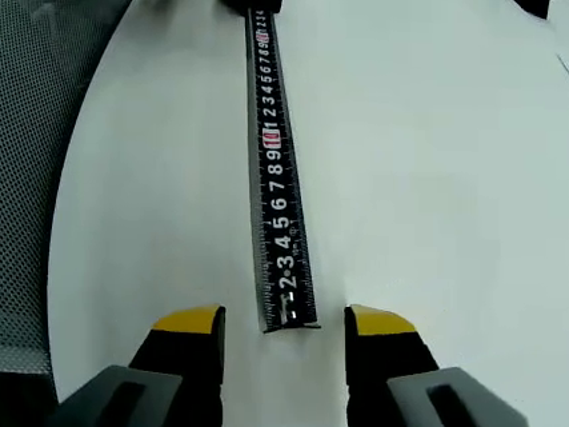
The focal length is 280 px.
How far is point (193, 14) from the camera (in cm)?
24.2
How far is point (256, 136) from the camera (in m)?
0.163
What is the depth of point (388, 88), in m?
0.189
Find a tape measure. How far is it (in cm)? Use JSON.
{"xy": [281, 255], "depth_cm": 13.4}
